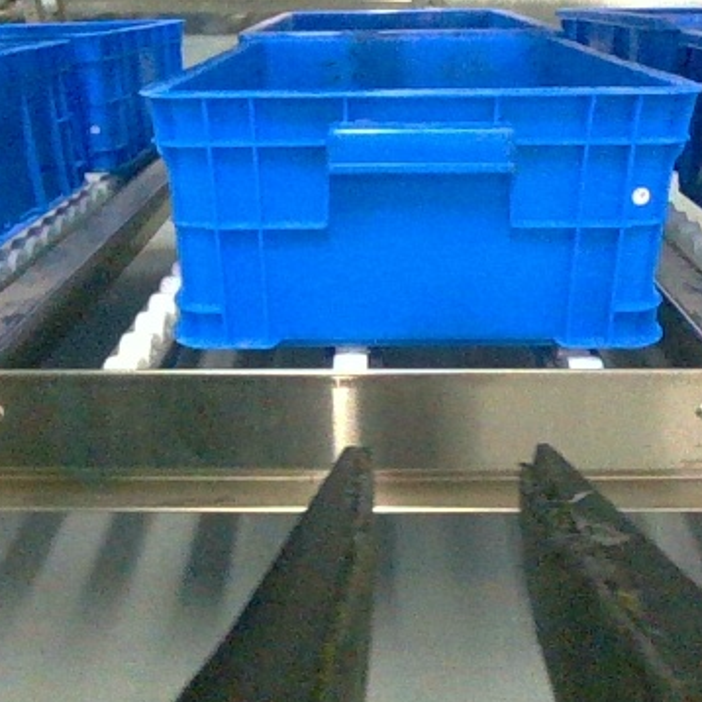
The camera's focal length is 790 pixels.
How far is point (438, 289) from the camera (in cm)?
49.4
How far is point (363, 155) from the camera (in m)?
0.442
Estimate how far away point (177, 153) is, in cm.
45.9
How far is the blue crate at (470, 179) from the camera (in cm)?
46.6
